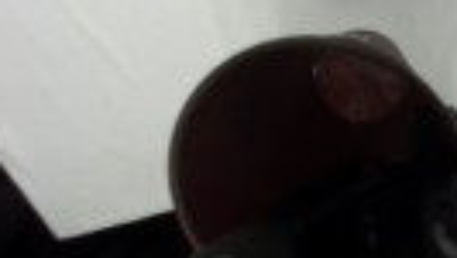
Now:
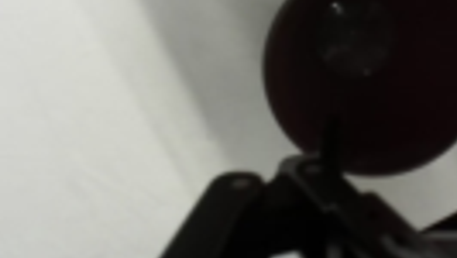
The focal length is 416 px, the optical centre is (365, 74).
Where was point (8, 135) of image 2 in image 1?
[179, 34]
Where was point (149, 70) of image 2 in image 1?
[274, 5]
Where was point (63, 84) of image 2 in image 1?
[218, 6]
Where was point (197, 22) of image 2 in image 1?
out of view
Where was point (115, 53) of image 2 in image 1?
out of view
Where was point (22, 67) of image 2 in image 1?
out of view
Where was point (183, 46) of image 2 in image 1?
out of view
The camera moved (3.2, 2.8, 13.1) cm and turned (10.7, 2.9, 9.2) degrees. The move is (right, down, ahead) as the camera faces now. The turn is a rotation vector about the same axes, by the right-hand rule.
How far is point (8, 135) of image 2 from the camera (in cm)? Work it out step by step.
Match in image 1: (179, 34)
Lens distortion: small
Corrected for the turn = (179, 34) rotated by (-10.7, -2.9, -9.2) degrees = (154, 145)
Parallax in x = 154 - 8 = 146 px
Pixels from centre = 154 - 365 = -211 px
Depth = (focal length · move right - pixels from centre · move ahead) / parallax = (416 · 3.2 - (-211) · 13.1) / 146 = (1331.2 - (-2764.1)) / 146 = 4095.3 / 146 = 28.1 cm
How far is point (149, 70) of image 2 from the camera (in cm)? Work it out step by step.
Match in image 1: (274, 5)
Lens distortion: small
Corrected for the turn = (274, 5) rotated by (-10.7, -2.9, -9.2) degrees = (249, 100)
Parallax in x = 249 - 149 = 100 px
Pixels from centre = 249 - 365 = -116 px
Depth = (focal length · move right - pixels from centre · move ahead) / parallax = (416 · 3.2 - (-116) · 13.1) / 100 = (1331.2 - (-1519.6)) / 100 = 2850.8 / 100 = 28.5 cm
